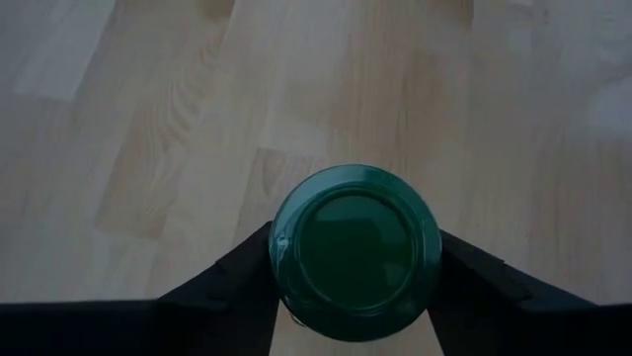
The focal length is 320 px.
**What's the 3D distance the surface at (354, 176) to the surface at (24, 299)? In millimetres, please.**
213 millimetres

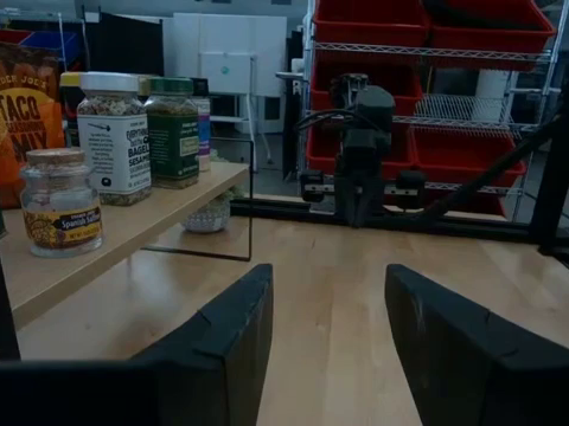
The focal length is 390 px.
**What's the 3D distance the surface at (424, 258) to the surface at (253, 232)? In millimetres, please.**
294 millimetres

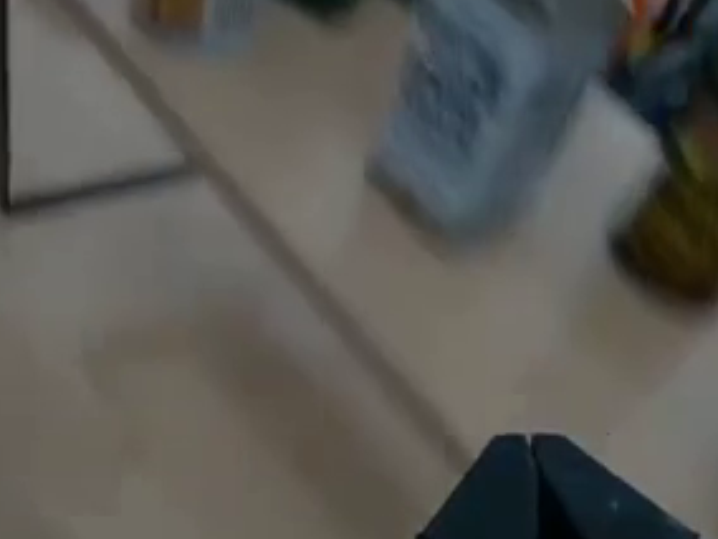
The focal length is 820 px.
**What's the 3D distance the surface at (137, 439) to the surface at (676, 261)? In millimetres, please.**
227 millimetres

